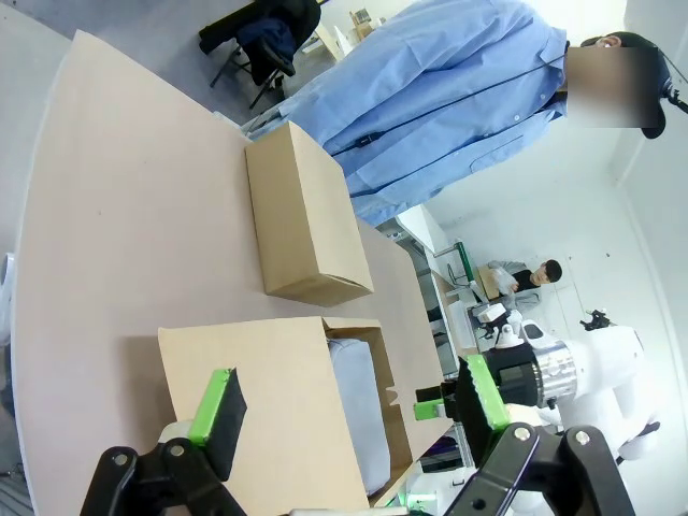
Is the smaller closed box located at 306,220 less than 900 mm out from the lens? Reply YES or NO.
YES
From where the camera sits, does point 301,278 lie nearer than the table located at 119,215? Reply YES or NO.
NO
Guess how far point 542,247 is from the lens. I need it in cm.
322.1 cm
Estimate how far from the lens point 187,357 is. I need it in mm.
292 mm
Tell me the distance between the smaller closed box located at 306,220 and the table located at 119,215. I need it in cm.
22.8 cm
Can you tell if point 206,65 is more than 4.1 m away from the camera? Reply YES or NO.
NO
